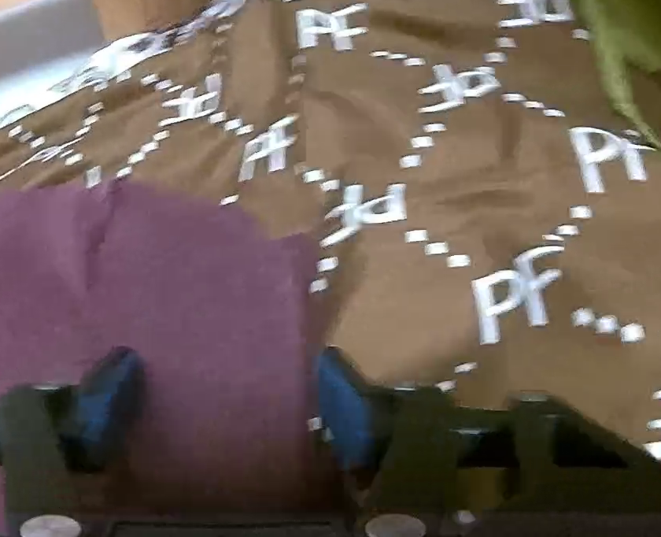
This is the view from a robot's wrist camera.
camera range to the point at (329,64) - 24.8 cm
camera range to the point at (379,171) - 22.3 cm
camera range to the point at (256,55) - 27.5 cm
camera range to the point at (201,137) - 28.4 cm
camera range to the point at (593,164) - 19.1 cm
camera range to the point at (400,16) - 24.9 cm
